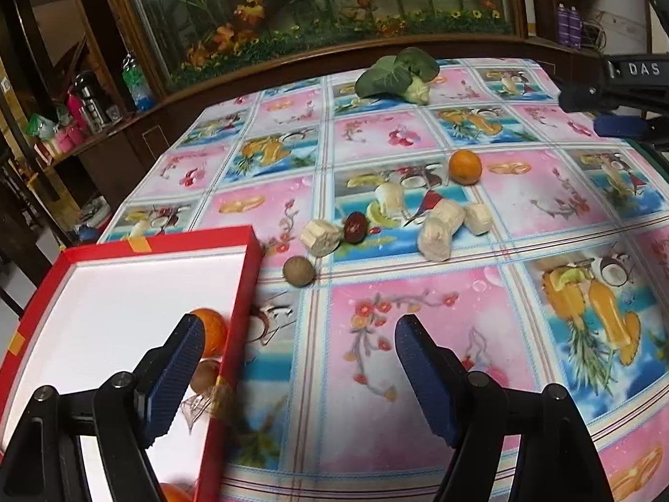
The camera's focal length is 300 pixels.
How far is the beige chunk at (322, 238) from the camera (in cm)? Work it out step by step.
Actual size ~ 2.9 cm
Endpoints: (304, 227), (336, 247)
Apparent size = sqrt((336 - 304)**2 + (247 - 227)**2) = 38 px
Distance = focal length * actual size / apparent size = 300 * 2.9 / 38 = 22.9 cm
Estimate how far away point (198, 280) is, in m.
0.240
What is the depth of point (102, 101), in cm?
137.3
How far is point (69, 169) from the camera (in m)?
1.580
